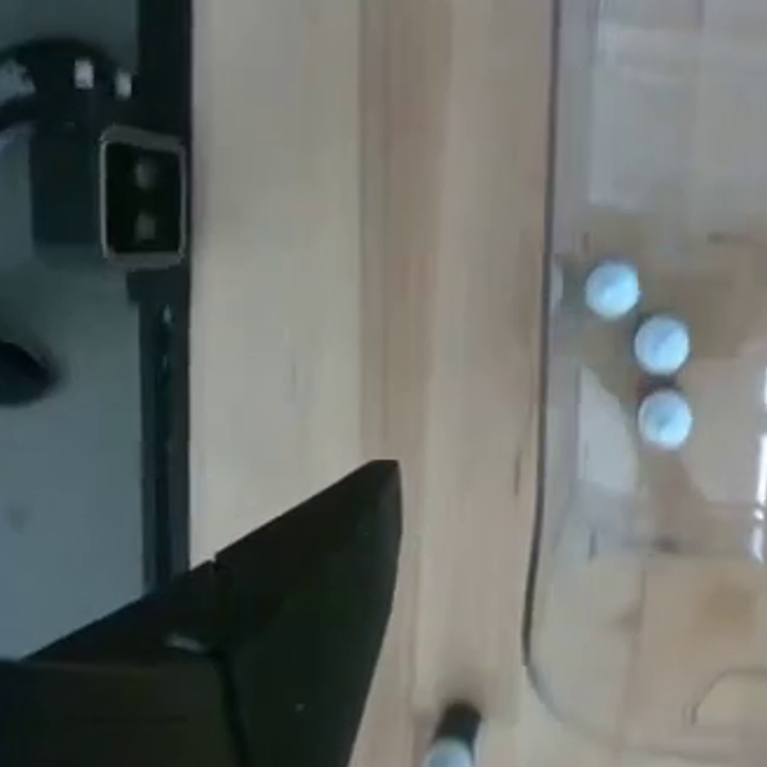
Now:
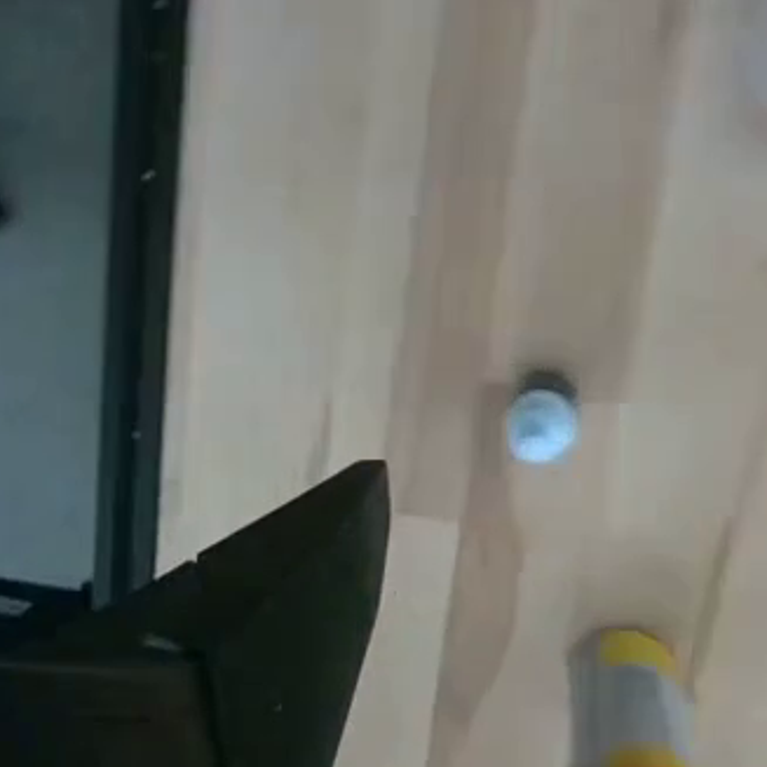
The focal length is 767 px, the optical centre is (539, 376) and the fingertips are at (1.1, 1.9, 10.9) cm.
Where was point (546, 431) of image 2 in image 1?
out of view
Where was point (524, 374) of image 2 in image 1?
[444, 705]
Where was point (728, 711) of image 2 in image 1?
out of view
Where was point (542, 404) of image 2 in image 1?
[446, 760]
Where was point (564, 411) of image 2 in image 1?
[462, 762]
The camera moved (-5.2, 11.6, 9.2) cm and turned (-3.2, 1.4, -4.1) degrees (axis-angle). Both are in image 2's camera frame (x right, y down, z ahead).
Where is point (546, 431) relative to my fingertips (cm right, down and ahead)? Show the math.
Match in image 1: out of view, so can't triangulate
Depth by eye ≈ 19.4 cm
Right of the camera = (x - centre x) · depth / focal length = (546 - 539) · 19.4 / 767 = 0.2 cm
Down from the camera = (y - centre y) · depth / focal length = (431 - 376) · 19.4 / 767 = 1.4 cm
From the fingertips = (right, down, depth) - fingertips = (0.2, 1.4, 19.4) - (1.1, 1.9, 10.9) = (-0.9, -0.5, 8.5) cm
Is that point where the fingertips would close? no
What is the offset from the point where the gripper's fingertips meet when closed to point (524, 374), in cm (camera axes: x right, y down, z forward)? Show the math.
Match in image 1: (444, 705)
Lens distortion: small
Corrected for the turn = (444, 705) rotated by (3.2, -1.4, 4.1) degrees = (406, 648)
Disparity in y = 648 - 374 = 274 px
Pixels from centre = 648 - 376 = 272 px
Depth = (focal length · move down - pixels from centre · move ahead) / disparity = (767 · 11.6 - 272 · 9.2) / 274 = (8897.2 - 2502.4) / 274 = 6394.8 / 274 = 23.3 cm
Right of the camera = (x - centre x) · depth / focal length = (524 - 539) · 23.3 / 767 = -0.5 cm
Down from the camera = (y - centre y) · depth / focal length = (374 - 376) · 23.3 / 767 = -0.1 cm
From the fingertips = (right, down, depth) - fingertips = (-0.5, -0.1, 23.3) - (1.1, 1.9, 10.9) = (-1.6, -2.0, 12.4) cm
Is that point where the fingertips would close? no
